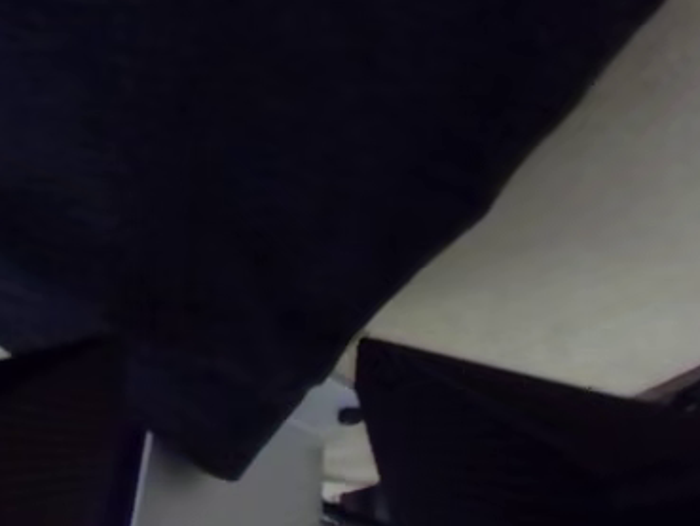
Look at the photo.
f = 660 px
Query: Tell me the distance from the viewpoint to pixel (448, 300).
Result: 0.13 meters
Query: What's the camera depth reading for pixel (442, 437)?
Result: 0.08 meters
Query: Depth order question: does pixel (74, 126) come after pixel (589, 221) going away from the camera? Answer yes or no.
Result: no
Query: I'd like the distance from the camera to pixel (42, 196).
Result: 0.10 meters
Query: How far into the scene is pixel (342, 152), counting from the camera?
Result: 0.10 meters
